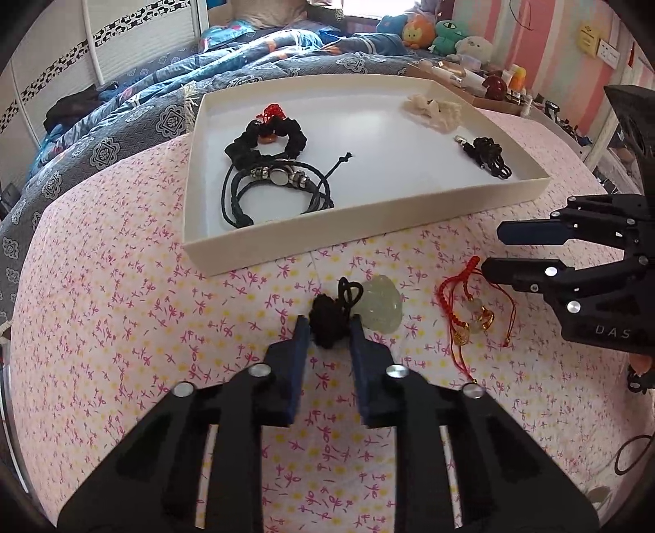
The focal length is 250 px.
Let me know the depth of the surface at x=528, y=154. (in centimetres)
19.5

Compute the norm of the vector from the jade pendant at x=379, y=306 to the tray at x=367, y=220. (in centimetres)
4.9

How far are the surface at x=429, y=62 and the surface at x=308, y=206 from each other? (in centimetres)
62.5

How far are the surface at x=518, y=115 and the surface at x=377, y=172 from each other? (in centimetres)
70.5

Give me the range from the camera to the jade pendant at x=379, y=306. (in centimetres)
13.6

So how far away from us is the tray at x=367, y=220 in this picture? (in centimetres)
14.3

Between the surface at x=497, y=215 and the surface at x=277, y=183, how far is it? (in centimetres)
18.8

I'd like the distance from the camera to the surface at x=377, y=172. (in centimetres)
19.7

